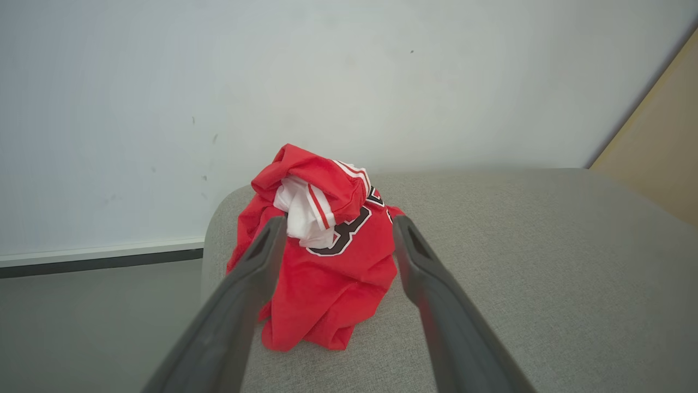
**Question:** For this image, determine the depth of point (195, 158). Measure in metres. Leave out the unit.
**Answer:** 0.532

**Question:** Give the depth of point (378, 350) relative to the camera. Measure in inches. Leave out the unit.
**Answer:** 9.7

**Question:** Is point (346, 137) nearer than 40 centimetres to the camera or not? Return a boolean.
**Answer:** False

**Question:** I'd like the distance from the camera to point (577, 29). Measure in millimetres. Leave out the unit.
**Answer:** 515

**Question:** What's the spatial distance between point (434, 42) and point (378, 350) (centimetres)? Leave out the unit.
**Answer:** 52.5

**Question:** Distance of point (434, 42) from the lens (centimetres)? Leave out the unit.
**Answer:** 48.2

